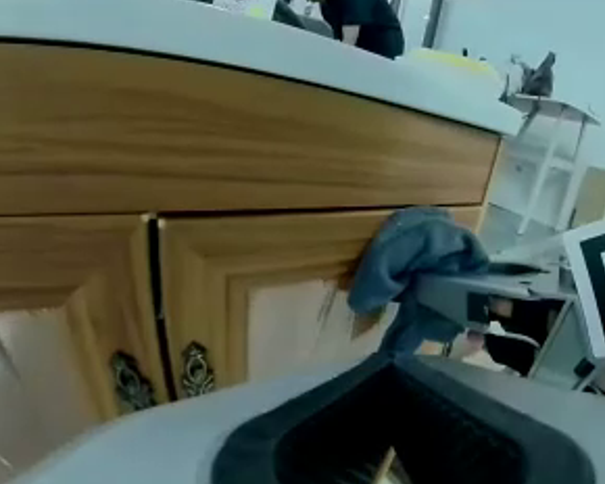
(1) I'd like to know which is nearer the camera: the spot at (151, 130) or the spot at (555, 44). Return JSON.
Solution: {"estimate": "spot at (151, 130)"}
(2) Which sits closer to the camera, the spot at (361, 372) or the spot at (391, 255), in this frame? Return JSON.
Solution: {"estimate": "spot at (361, 372)"}
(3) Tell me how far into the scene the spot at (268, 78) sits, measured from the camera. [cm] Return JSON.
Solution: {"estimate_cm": 14.6}
